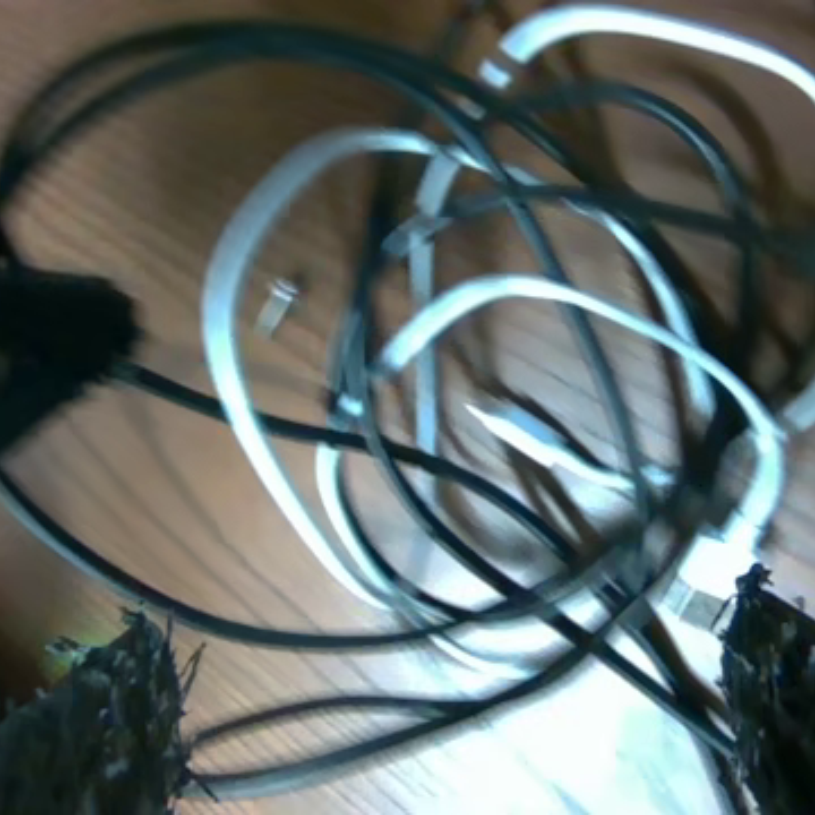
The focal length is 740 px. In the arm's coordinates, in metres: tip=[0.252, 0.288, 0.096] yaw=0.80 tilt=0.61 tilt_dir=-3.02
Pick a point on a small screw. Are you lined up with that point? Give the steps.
Small screw: pixel (286, 293)
Where the gripper would land if it went straight down: (625, 522)
Gap right in the picture ≈ -0.107 m
Gap up in the picture ≈ 0.061 m
Picture right, in the arm's axes = (cos(yaw), sin(yaw)) = (cos(0.80), sin(0.80)) = (0.697, 0.717)
Picture up, in the arm's axes = (-sin(yaw), cos(yaw)) = (-0.717, 0.697)
Move = gap right * picture right + gap up * picture up = -0.107 * (0.697, 0.717) + 0.061 * (-0.717, 0.697) = (-0.118, -0.034) m
New position = tip + move = (0.252, 0.288) + (-0.118, -0.034) = (0.134, 0.254) m
Length of the move = sqrt((-0.118)^2 + (-0.034)^2) = 0.123 m
Lined up (within 0.02 m)? 0.123 >= 0.02, so no
